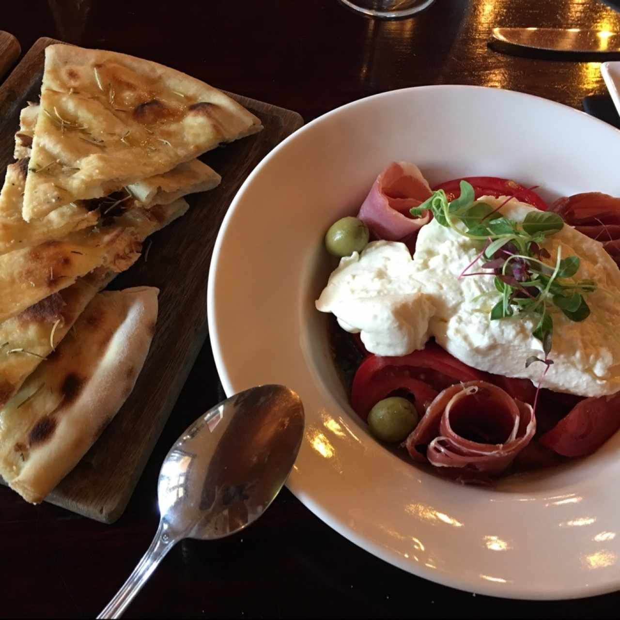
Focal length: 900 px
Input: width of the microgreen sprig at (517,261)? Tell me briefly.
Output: Probably around 4.9 centimetres.
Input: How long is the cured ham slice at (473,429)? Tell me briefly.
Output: Probably 5.5 centimetres.
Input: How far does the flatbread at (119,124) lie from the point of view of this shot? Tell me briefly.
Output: Depth: 45.8 centimetres.
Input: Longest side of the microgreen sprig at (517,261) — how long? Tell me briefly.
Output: Probably 8.0 centimetres.
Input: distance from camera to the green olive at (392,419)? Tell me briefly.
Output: Close to 38.8 centimetres.
